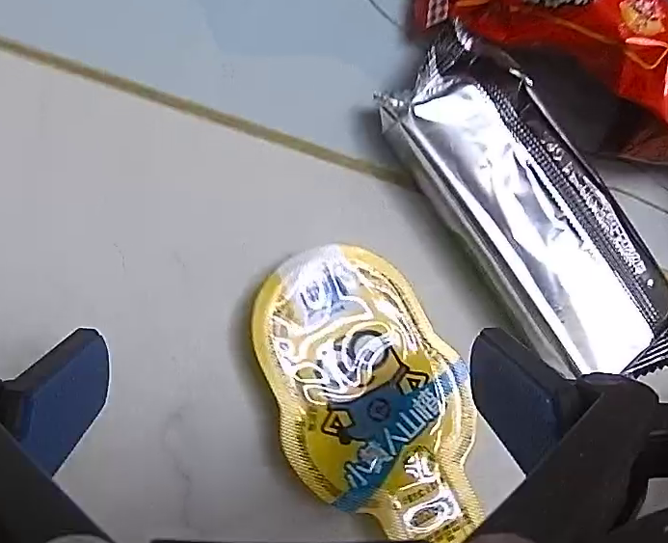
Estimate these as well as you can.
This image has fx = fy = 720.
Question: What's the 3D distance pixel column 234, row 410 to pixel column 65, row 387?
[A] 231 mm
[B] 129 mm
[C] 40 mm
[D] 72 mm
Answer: [D]

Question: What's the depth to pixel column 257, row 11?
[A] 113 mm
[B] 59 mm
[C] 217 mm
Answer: [C]

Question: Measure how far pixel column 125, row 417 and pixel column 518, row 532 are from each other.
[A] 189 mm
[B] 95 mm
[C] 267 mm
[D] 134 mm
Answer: [D]

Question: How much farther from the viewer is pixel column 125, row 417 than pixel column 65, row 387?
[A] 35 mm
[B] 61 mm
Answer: [B]

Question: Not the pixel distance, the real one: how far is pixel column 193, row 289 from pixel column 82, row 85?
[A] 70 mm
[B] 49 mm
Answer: [A]

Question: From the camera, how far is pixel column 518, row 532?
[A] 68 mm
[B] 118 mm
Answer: [A]

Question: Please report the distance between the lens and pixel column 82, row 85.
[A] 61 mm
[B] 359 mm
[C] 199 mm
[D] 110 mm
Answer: [C]

